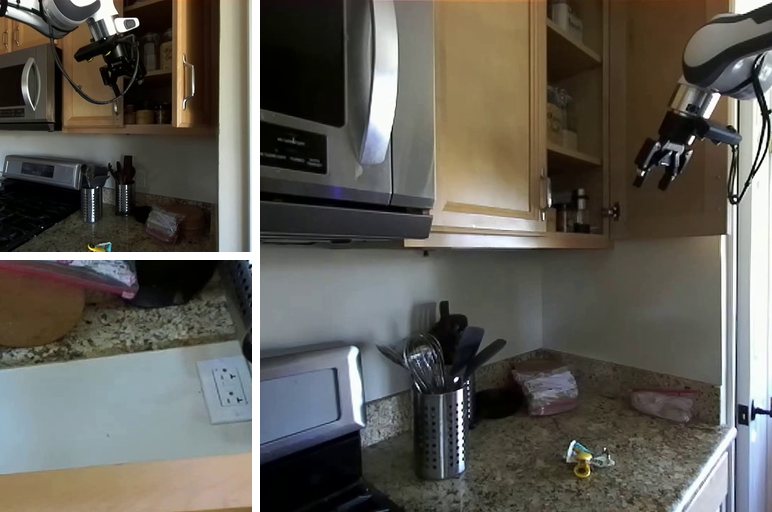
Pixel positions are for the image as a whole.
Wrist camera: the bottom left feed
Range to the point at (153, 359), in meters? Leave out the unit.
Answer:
0.900
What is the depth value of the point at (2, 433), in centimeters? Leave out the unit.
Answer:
83.0
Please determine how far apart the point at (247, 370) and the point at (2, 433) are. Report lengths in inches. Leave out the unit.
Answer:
14.4
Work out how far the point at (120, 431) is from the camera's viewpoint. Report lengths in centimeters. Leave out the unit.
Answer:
82.5
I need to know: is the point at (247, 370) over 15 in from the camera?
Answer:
yep
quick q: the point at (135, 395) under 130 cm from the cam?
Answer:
yep
